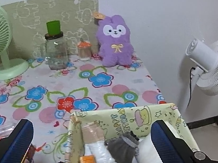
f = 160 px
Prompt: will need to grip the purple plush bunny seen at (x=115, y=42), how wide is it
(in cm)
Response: about 12.3 cm

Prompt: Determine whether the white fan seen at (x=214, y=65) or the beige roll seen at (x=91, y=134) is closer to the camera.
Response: the beige roll

